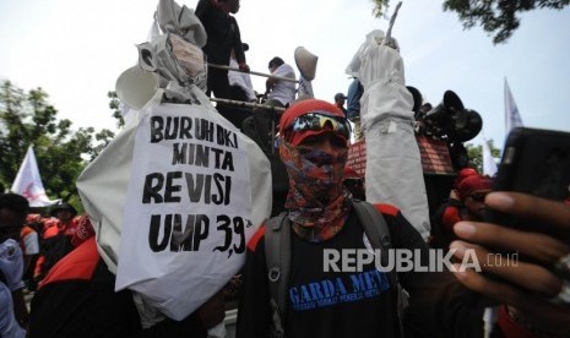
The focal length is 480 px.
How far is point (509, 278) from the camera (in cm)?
83.0
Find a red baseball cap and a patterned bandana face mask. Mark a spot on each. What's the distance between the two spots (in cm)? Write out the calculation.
Red baseball cap: pixel (307, 110), depth ≈ 163.8 cm
Patterned bandana face mask: pixel (315, 190), depth ≈ 159.4 cm
Gap in the image plane ≈ 27.1 cm
Depth gap = 163.8 − 159.4 = 4.4 cm
Distance = √(gap in the image plane² + depth gap²) = √(27.1² + 4.4²) = 27.5 cm
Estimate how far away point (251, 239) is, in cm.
153.0
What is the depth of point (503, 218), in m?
0.834
